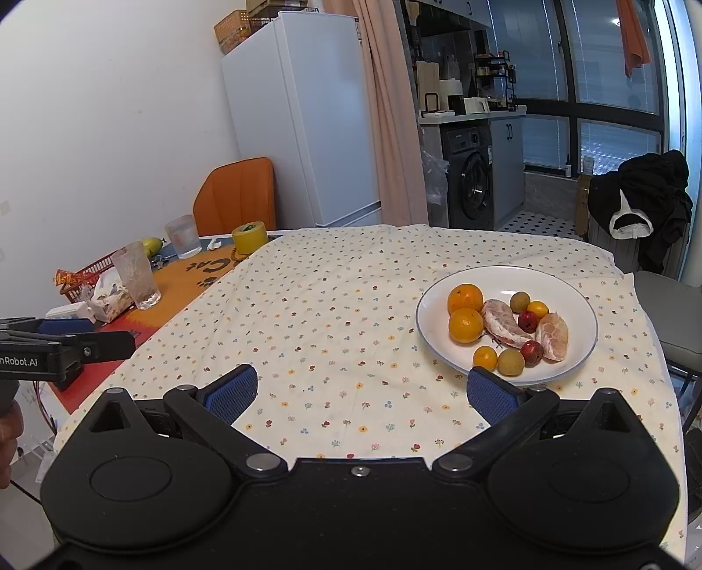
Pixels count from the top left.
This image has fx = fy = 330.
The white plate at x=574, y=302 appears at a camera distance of 0.33 m.
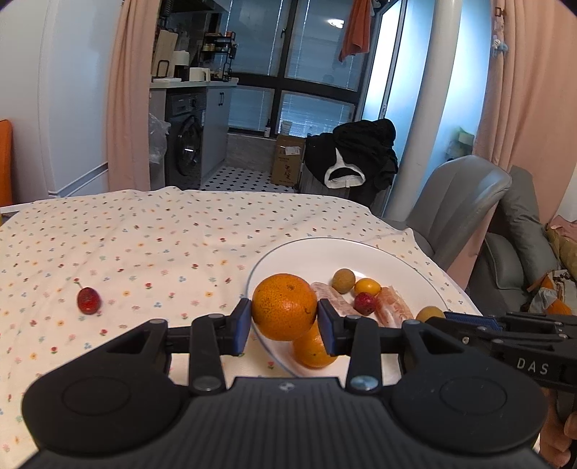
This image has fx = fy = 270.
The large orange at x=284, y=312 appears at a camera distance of 0.14 m.
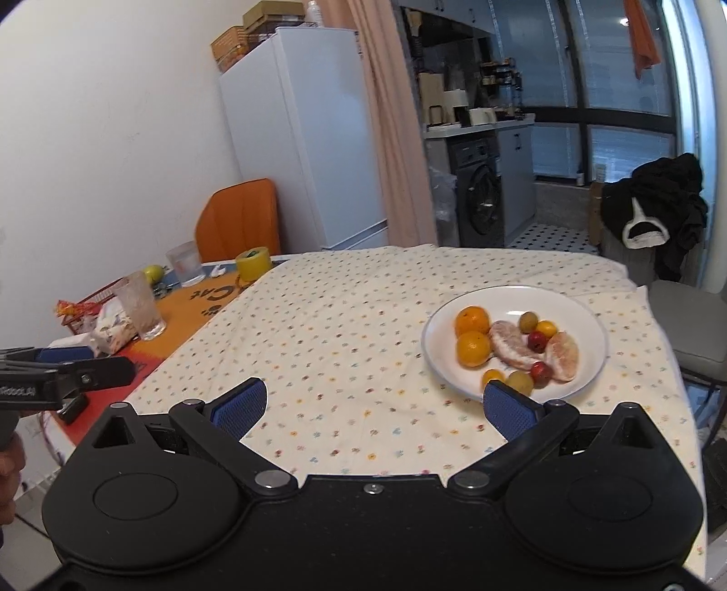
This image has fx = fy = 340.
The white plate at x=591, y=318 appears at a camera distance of 0.33 m.
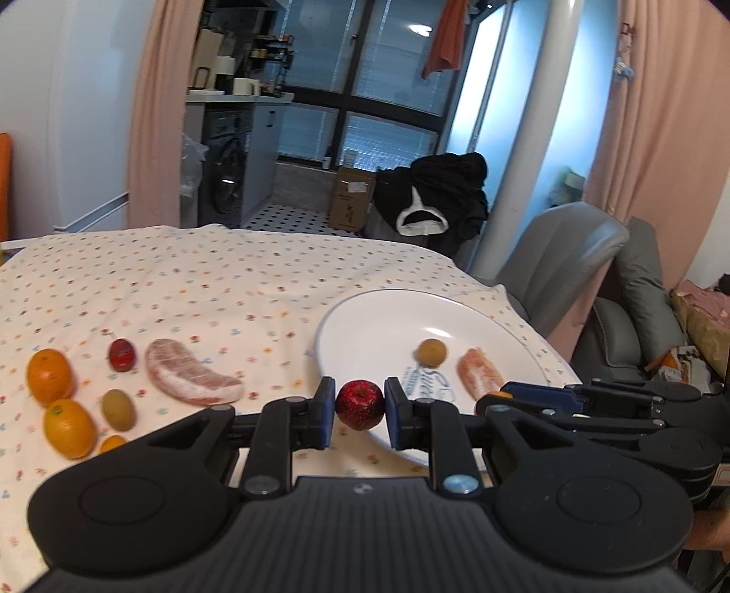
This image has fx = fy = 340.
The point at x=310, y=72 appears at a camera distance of 2.24 m.
